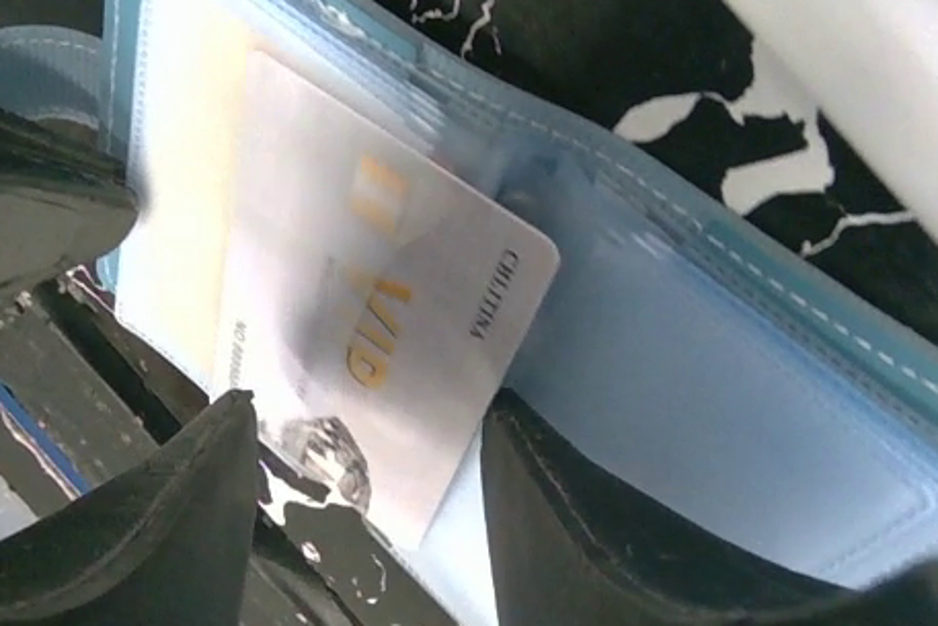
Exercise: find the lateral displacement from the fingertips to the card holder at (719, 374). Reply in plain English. Roughly 50 millimeters to the right.
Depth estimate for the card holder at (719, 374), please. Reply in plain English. 125 millimeters.
